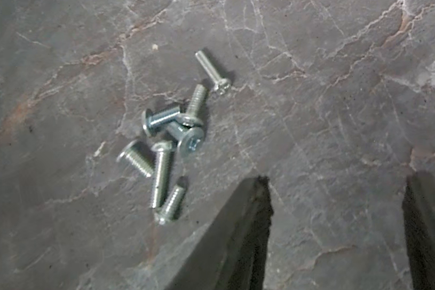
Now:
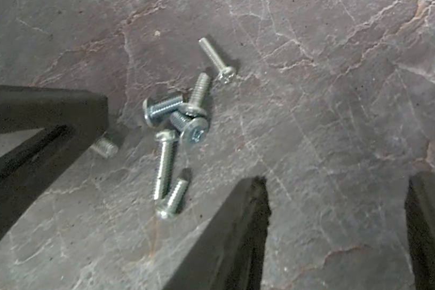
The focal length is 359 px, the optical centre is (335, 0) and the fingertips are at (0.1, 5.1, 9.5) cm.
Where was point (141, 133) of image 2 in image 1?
[139, 143]
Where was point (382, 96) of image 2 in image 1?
[369, 105]
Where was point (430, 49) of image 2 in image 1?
[413, 61]
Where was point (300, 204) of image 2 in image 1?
[292, 208]
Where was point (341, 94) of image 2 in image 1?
[330, 103]
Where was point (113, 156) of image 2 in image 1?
[112, 165]
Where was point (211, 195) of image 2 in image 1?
[207, 201]
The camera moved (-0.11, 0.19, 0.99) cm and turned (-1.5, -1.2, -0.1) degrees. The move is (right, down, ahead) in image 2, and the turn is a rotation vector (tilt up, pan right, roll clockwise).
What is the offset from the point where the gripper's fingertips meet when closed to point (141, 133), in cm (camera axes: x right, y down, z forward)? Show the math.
Same point in image 1: (139, 143)
Lens distortion: small
Corrected for the turn = (139, 143) rotated by (1.5, 1.2, 0.1) degrees = (150, 130)
Parallax in x = 150 - 141 = 9 px, too small to triangulate
Depth by eye ≈ 15.4 cm
Right of the camera ≈ -8.3 cm
Down from the camera ≈ 5.3 cm
From the fingertips = (right, down, depth) - fingertips = (-8.3, 5.3, 15.4) - (0.1, 5.1, 9.5) = (-8.4, 0.2, 5.9) cm
Between the fingers? no
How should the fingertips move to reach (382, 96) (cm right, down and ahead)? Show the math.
Same point in image 1: (369, 105)
Lens distortion: small
Corrected for the turn = (369, 105) rotated by (1.5, 1.2, 0.1) degrees = (376, 95)
Parallax in x = 376 - 382 = -6 px, too small to triangulate
Depth by eye ≈ 13.6 cm
Right of the camera ≈ 1.8 cm
Down from the camera ≈ 3.4 cm
From the fingertips = (right, down, depth) - fingertips = (1.8, 3.4, 13.6) - (0.1, 5.1, 9.5) = (1.7, -1.7, 4.1) cm
Between the fingers? no
